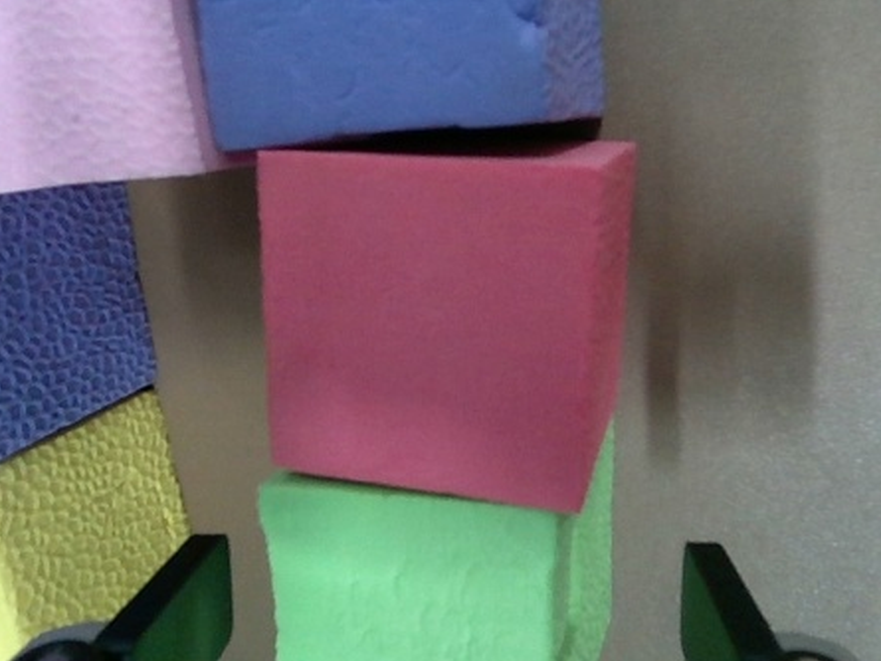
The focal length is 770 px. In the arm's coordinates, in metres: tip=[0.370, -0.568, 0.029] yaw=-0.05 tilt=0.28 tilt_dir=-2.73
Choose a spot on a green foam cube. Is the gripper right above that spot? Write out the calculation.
Green foam cube: pixel (422, 620)
Going straight down, the gripper lands at: (458, 581)
Error right in the picture ≈ 0.002 m
Error up in the picture ≈ 0.007 m, after correcting for the viewing angle (in raw pixels, the point is below the landing spot)
Picture right, in the arm's axes = (cos(yaw), sin(yaw)) = (cos(-0.05), sin(-0.05)) = (0.999, -0.050)
Picture up, in the arm's axes = (-sin(yaw), cos(yaw)) = (0.050, 0.999)
Move = error right × picture right + error up × picture up = 0.002 × (0.999, -0.050) + 0.007 × (0.050, 0.999) = (0.002, 0.007) m
New position = tip + move = (0.370, -0.568) + (0.002, 0.007) = (0.372, -0.561) m
Distance to move = √(0.002² + 0.007²) = 0.007 m
Lined up (within 0.02 m)? 0.007 < 0.02, so yes
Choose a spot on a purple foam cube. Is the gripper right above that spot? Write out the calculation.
Purple foam cube: pixel (50, 16)
Going straight down, the gripper lands at: (458, 581)
Error right in the picture ≈ -0.062 m
Error up in the picture ≈ 0.115 m
Picture right, in the arm's axes = (cos(yaw), sin(yaw)) = (cos(-0.05), sin(-0.05)) = (0.999, -0.050)
Picture up, in the arm's axes = (-sin(yaw), cos(yaw)) = (0.050, 0.999)
Move = error right × picture right + error up × picture up = -0.062 × (0.999, -0.050) + 0.115 × (0.050, 0.999) = (-0.056, 0.118) m
New position = tip + move = (0.370, -0.568) + (-0.056, 0.118) = (0.314, -0.450) m
Distance to move = √((-0.056)² + 0.118²) = 0.131 m
Lined up (within 0.02 m)? 0.131 ≥ 0.02, so no
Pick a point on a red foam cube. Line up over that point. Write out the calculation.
Red foam cube: pixel (442, 323)
Going straight down, the gripper lands at: (458, 581)
Error right in the picture ≈ 0.007 m, after correcting for the viewing angle (in raw pixels, the point is left of the landing spot)
Error up in the picture ≈ 0.063 m
Picture right, in the arm's axes = (cos(yaw), sin(yaw)) = (cos(-0.05), sin(-0.05)) = (0.999, -0.050)
Picture up, in the arm's axes = (-sin(yaw), cos(yaw)) = (0.050, 0.999)
Move = error right × picture right + error up × picture up = 0.007 × (0.999, -0.050) + 0.063 × (0.050, 0.999) = (0.010, 0.063) m
New position = tip + move = (0.370, -0.568) + (0.010, 0.063) = (0.380, -0.505) m
Distance to move = √(0.010² + 0.063²) = 0.064 m
Lined up to begin with (within 0.02 m)? 0.064 ≥ 0.02, so no
